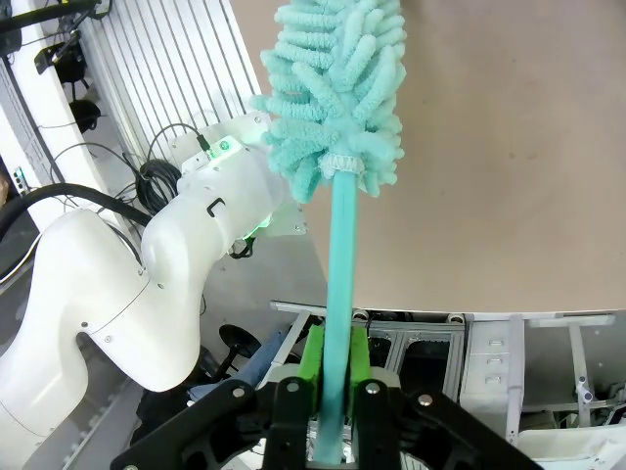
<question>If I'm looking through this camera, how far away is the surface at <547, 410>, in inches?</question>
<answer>Approximately 61.7 in.</answer>
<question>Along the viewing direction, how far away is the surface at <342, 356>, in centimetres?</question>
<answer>Approximately 13.1 cm.</answer>
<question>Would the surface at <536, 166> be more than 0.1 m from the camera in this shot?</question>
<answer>Yes.</answer>
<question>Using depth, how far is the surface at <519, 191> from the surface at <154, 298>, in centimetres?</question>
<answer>Approximately 43.1 cm.</answer>
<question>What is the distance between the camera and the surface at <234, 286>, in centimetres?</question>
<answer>Approximately 214.0 cm.</answer>
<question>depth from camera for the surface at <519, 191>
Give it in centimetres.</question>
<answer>Approximately 33.0 cm.</answer>
